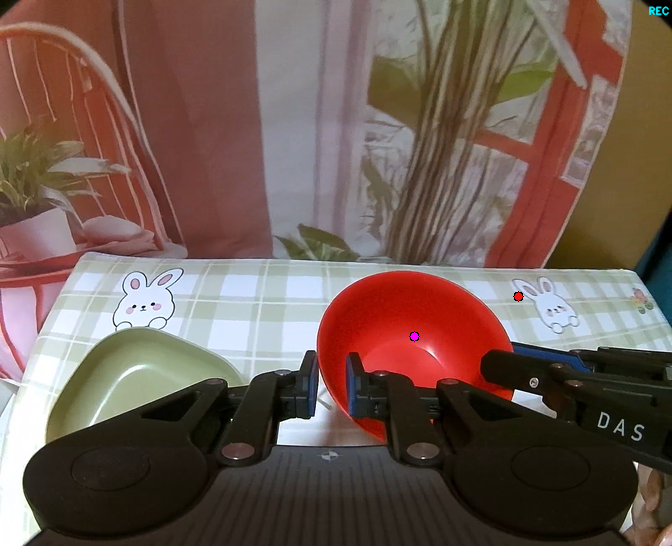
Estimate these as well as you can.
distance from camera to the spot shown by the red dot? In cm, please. It's about 33.5 centimetres away.
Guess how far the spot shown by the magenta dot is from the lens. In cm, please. The depth is 20.6 centimetres.
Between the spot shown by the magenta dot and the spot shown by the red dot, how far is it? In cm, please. Estimated: 21.7 centimetres.
